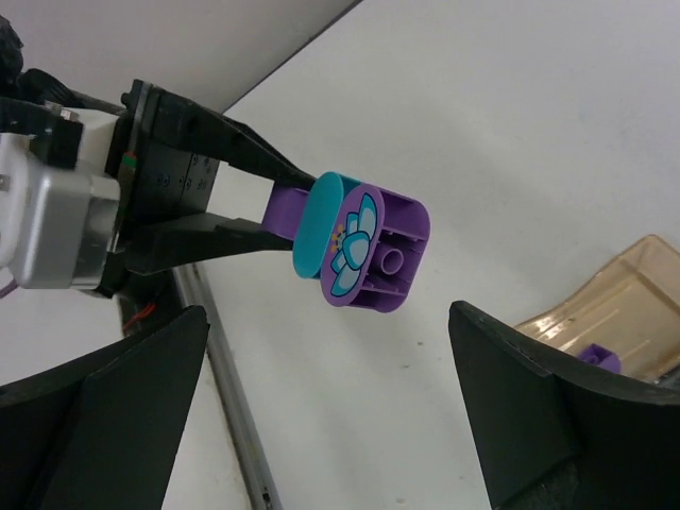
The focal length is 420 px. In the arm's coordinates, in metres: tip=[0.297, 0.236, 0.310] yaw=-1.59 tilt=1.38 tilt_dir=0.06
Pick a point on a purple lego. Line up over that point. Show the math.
Purple lego: at (598, 356)
Going straight down, the gripper lands at: (461, 414)
Error right in the image ~ 0.117 m
Error up in the image ~ 0.032 m
Image right, in the arm's axes = (cos(yaw), sin(yaw)) = (cos(-1.59), sin(-1.59)) = (-0.019, -1.000)
Image up, in the arm's axes = (-sin(yaw), cos(yaw)) = (1.000, -0.019)
Move = error right * image right + error up * image up = 0.117 * (-0.019, -1.000) + 0.032 * (1.000, -0.019) = (0.030, -0.118) m
Goal = tip + move = (0.297, 0.236) + (0.030, -0.118) = (0.327, 0.118) m
Distance to move = sqrt(0.030**2 + (-0.118)**2) = 0.122 m
Already lined up (within 0.02 m)? 0.122 >= 0.02, so no
